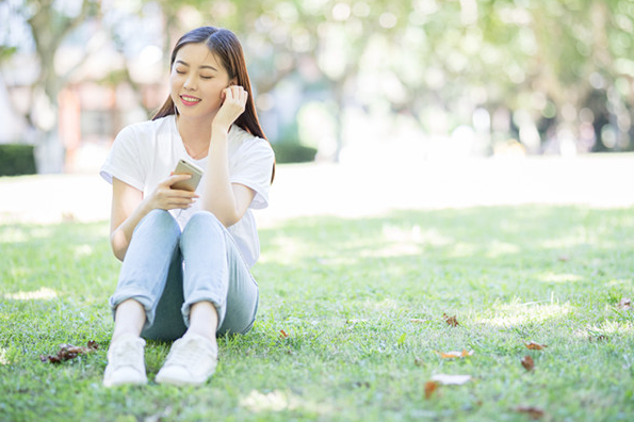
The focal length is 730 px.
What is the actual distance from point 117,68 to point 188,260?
25.1 m

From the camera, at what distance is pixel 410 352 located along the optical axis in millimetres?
3342

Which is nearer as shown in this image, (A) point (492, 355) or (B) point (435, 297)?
(A) point (492, 355)

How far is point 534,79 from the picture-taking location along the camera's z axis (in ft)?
123

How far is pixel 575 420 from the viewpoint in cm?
239

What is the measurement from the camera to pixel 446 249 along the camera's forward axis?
6981 mm

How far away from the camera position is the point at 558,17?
83.7 feet

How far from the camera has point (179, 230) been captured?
317 cm

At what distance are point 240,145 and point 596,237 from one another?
5.02 m

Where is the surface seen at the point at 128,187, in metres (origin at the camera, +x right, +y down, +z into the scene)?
(-0.90, -0.11, 3.47)

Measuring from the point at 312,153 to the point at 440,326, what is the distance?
29.2 m

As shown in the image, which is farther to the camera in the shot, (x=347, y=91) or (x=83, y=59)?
(x=347, y=91)

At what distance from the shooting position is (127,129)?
11.5 feet

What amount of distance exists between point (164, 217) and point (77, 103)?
111 feet

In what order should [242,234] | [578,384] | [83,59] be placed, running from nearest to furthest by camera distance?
[578,384] < [242,234] < [83,59]

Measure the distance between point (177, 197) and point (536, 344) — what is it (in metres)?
1.76

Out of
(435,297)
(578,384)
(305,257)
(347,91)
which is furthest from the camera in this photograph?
(347,91)

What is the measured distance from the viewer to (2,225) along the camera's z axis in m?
9.21

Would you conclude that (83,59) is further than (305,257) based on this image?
Yes

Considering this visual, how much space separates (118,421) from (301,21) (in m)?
22.8

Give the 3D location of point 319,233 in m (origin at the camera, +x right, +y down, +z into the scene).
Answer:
(0.02, 0.26, 8.33)

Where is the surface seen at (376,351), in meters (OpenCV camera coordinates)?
(0.28, 0.65, 3.37)

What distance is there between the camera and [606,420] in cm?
238
